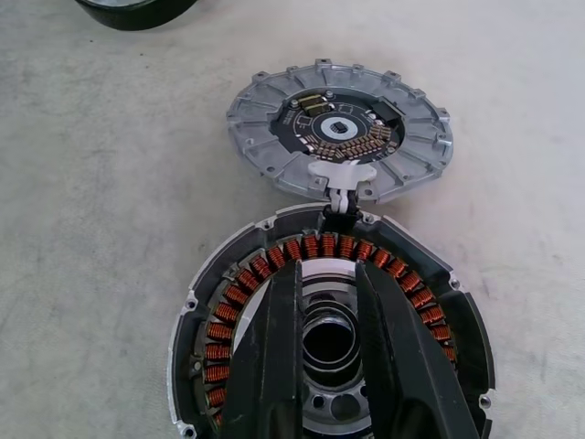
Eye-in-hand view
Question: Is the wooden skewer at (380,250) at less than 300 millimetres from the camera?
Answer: Not in view.

Question: How far is the point at (144,208) from me, looking through this camera?
Answer: About 145 millimetres.

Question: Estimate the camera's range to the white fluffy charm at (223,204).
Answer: Not visible.

Question: What's the depth of the housing at (229,319) in this frame?
Answer: About 110 millimetres.

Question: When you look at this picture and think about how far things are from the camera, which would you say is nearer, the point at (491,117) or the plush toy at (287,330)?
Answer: No plush toy visible.

